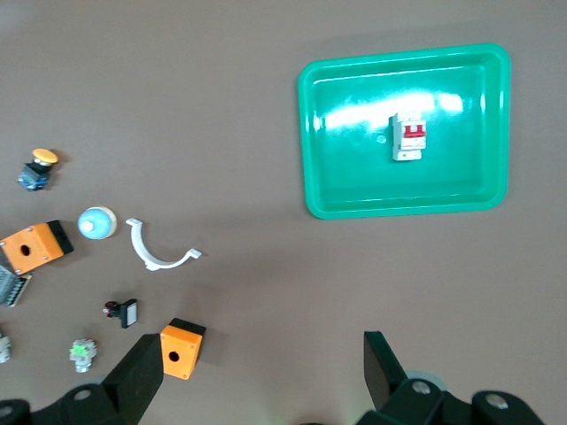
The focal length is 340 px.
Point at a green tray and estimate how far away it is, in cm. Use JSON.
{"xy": [351, 96], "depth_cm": 58.4}
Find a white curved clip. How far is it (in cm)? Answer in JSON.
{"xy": [154, 265], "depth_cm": 65.6}
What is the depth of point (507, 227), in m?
0.59
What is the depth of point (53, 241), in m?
0.65
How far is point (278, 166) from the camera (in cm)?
61.8
